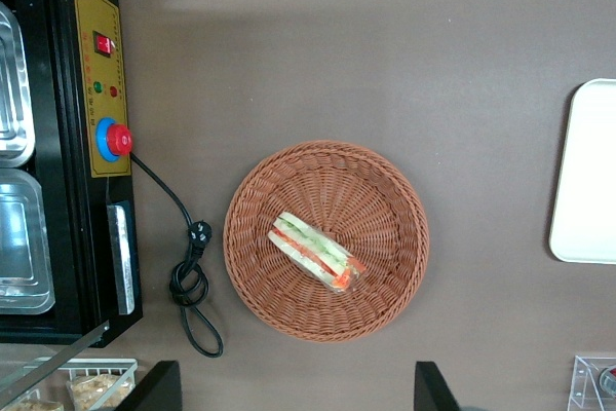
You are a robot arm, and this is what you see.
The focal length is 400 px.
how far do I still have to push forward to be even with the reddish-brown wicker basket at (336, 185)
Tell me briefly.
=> 44.0 cm or so.
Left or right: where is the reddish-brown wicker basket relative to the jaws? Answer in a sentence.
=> I'd say right.
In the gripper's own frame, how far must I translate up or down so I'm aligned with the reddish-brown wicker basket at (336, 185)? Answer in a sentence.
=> It's 6.0 cm up.
